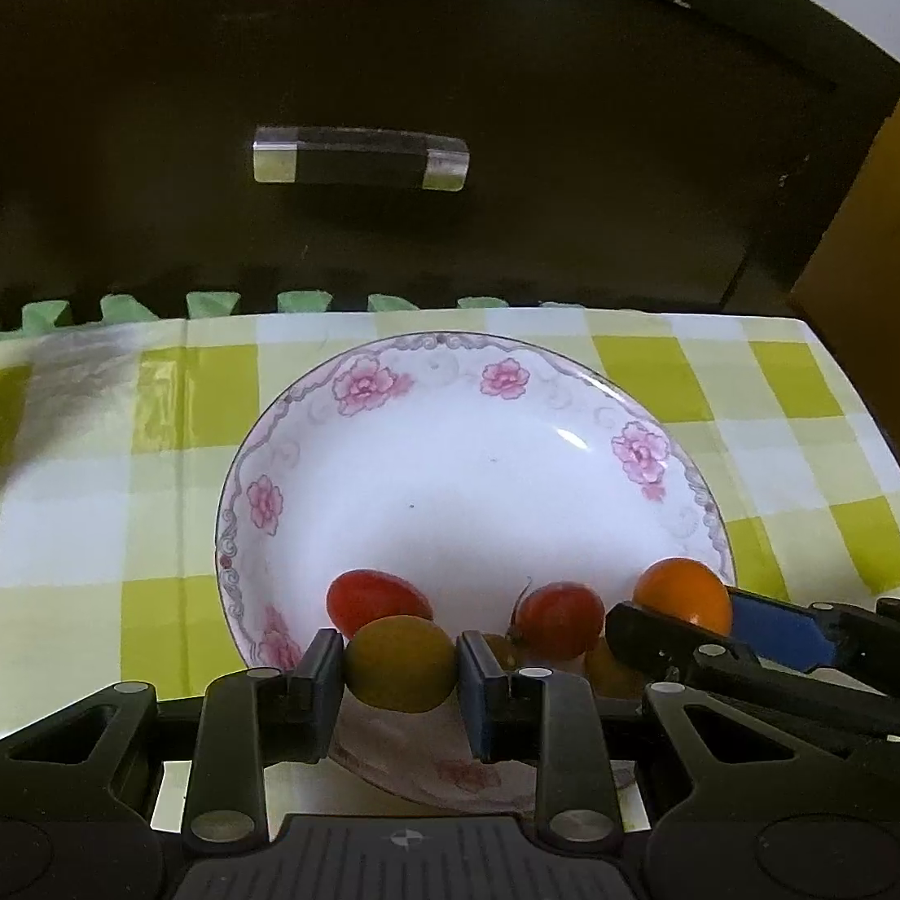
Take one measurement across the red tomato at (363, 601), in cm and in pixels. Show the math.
Physical size ~ 2.8 cm
Endpoints: (327, 610), (416, 589)
Size in the image = sqrt((416 - 327)**2 + (610 - 589)**2) = 91 px
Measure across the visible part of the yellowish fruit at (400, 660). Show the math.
Physical size ~ 2.3 cm
Endpoints: (400, 616), (400, 711)
Size in the image = 711 - 616 = 95 px
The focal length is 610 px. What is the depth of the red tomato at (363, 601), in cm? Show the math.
Distance = focal length * physical size / size in the image = 610 * 2.8 / 91 = 18.8 cm
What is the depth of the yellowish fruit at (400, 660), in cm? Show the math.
Distance = focal length * physical size / size in the image = 610 * 2.3 / 95 = 14.8 cm
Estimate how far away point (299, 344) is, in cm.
26.7
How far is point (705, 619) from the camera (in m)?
0.158
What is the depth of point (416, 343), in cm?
23.4
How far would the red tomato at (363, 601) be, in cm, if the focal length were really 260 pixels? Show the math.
Distance = focal length * physical size / size in the image = 260 * 2.8 / 91 = 8.0 cm
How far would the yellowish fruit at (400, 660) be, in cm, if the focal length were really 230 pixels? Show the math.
Distance = focal length * physical size / size in the image = 230 * 2.3 / 95 = 5.6 cm
